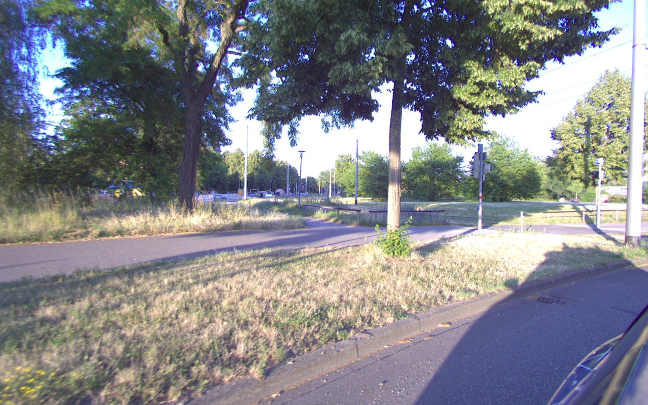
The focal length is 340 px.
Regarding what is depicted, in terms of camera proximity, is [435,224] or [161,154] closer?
[435,224]

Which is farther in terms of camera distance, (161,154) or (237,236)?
(161,154)

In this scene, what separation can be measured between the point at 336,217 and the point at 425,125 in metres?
8.69

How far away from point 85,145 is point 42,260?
49.9 ft

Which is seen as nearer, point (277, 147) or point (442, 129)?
point (442, 129)

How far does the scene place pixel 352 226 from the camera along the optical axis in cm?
1472

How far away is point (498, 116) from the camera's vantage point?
862cm

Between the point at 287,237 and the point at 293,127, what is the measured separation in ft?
14.3

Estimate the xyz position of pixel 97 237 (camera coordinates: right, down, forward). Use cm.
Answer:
(-612, 104, 922)

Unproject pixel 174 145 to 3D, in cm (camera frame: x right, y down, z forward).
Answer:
(-809, -287, 1871)

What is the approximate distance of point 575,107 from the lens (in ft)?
80.3

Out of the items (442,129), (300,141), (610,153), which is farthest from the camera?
(610,153)

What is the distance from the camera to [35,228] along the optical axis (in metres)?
9.04

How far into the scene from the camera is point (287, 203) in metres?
28.0

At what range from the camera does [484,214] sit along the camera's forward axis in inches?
981

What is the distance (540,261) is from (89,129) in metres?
21.6

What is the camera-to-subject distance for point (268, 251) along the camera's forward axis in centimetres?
777

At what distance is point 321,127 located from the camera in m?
12.4

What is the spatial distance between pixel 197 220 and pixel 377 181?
45.5m

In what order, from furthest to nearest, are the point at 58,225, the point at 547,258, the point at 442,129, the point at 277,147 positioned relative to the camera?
1. the point at 277,147
2. the point at 58,225
3. the point at 442,129
4. the point at 547,258

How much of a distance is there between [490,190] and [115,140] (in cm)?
4710

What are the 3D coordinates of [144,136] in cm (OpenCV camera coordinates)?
(-921, -313, 1765)

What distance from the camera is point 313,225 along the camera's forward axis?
14.1 meters
